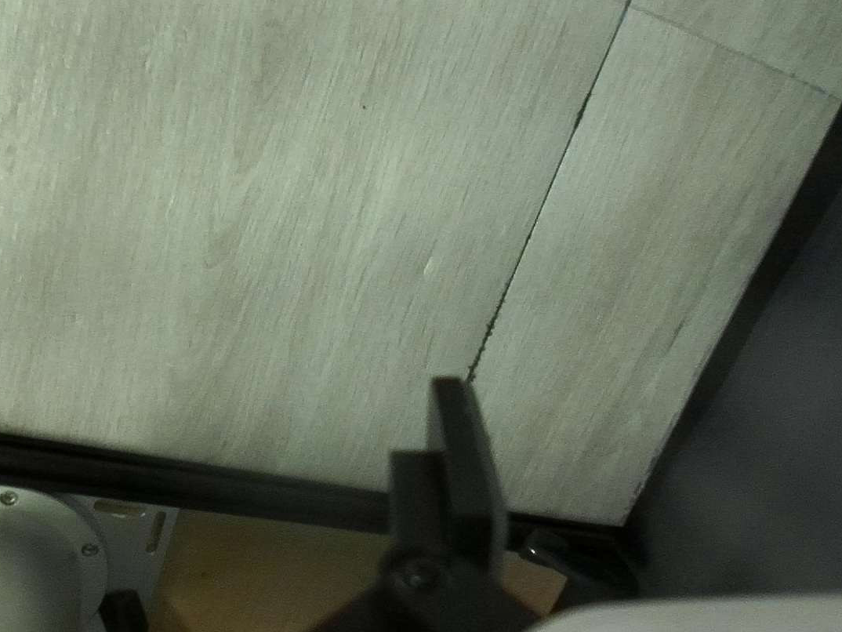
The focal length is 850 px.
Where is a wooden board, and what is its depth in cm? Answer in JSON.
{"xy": [662, 213], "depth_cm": 48.3}
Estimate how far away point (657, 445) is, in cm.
56.5
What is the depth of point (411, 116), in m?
0.421
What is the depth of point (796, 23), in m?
0.448
